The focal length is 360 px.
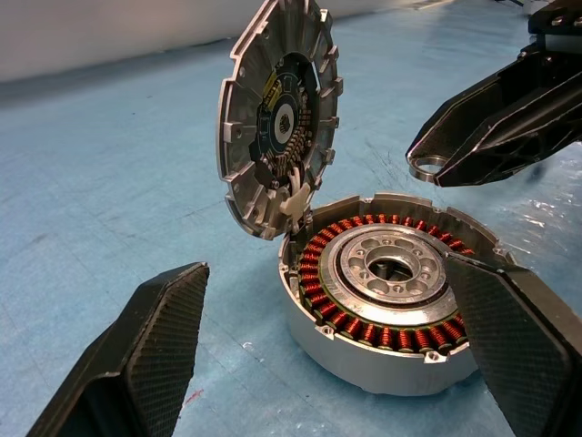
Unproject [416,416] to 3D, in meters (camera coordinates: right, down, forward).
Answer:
(0.045, 0.066, 0.125)

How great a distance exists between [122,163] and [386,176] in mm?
190

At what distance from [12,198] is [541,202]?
0.337m

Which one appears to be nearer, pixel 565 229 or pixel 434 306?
pixel 434 306

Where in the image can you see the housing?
(381,263)

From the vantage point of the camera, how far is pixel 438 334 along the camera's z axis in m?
0.120

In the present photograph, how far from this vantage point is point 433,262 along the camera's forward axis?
145mm

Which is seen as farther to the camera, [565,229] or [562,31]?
[565,229]

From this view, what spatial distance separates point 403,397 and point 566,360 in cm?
8.2

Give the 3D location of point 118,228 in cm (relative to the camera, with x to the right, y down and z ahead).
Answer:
(-9.8, 0.1, 20.2)

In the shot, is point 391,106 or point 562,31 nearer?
point 562,31

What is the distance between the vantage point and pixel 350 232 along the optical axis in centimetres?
16.2

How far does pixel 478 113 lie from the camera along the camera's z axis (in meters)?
0.158

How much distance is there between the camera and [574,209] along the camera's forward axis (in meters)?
0.218

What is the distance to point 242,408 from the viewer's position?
12.7 centimetres

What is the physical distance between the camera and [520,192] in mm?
231

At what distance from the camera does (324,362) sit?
0.127 m

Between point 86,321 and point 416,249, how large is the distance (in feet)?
0.480
